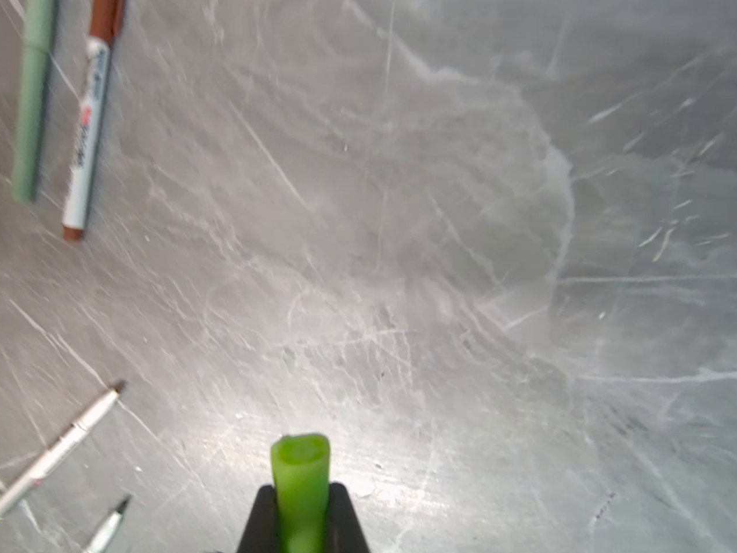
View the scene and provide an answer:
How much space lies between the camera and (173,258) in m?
0.195

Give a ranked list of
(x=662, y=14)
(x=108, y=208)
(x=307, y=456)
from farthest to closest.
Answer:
(x=108, y=208) → (x=662, y=14) → (x=307, y=456)

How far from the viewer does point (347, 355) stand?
0.622ft

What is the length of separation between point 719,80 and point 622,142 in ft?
0.120

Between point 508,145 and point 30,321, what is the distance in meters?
0.274

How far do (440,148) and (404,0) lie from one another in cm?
6.4

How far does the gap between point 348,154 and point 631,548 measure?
20.1 cm

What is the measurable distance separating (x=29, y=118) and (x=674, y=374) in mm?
333

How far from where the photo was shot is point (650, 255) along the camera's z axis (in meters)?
0.179

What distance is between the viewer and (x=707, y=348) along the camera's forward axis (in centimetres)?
17.9

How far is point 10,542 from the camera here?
212mm

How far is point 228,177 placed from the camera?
0.191 metres

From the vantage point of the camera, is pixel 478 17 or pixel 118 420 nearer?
pixel 478 17

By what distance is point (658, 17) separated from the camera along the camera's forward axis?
175 mm

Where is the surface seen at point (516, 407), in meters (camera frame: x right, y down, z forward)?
(0.063, 0.054, 0.185)

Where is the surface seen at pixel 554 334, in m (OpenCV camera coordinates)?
(0.077, 0.023, 0.183)

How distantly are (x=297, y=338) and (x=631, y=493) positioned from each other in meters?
0.155

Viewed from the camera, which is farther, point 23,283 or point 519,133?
point 23,283

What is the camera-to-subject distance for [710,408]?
0.180 meters

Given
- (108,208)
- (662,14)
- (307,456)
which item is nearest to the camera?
(307,456)

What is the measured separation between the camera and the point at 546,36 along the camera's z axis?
0.584 ft

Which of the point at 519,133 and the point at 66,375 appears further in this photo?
the point at 66,375

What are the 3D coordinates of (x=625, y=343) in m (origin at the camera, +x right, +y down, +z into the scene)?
(0.103, 0.026, 0.181)
